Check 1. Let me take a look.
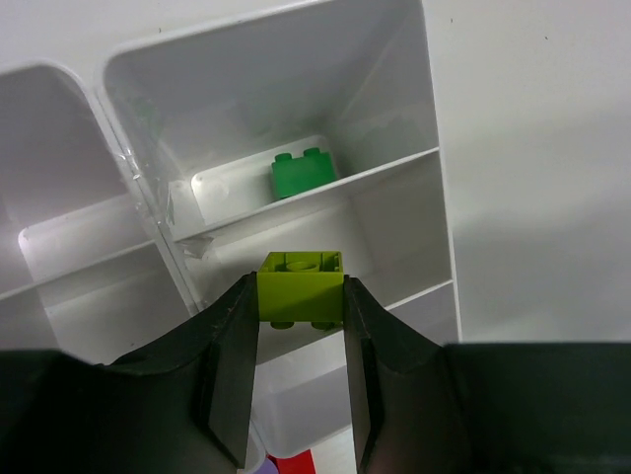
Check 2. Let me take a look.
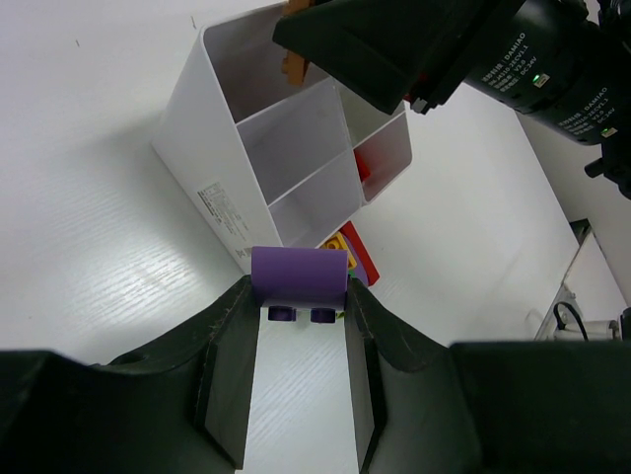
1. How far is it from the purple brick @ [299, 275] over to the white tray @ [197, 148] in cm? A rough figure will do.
17 cm
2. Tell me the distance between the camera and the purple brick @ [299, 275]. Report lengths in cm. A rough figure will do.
13 cm
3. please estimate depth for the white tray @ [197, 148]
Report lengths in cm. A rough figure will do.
26 cm
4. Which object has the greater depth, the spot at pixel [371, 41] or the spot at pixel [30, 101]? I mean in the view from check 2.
The spot at pixel [30, 101]
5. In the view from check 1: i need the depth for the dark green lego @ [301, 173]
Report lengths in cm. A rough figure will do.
20 cm
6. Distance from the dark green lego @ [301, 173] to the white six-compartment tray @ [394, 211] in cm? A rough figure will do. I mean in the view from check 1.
5 cm
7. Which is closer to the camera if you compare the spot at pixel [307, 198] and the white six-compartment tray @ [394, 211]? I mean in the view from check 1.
The spot at pixel [307, 198]
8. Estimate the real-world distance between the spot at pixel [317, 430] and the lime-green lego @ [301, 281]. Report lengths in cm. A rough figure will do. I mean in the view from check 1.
8 cm
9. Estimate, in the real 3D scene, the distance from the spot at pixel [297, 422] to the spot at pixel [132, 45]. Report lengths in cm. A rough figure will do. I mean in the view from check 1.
16 cm
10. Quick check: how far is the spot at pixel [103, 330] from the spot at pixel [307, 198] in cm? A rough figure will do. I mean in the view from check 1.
15 cm
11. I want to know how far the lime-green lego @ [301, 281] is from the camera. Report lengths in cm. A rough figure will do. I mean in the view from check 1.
14 cm
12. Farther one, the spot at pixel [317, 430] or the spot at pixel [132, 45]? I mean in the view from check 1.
The spot at pixel [317, 430]
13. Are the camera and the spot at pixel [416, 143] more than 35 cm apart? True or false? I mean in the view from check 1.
False
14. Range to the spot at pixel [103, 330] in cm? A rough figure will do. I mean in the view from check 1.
21 cm
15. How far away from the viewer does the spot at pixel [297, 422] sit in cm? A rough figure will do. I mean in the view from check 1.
18 cm
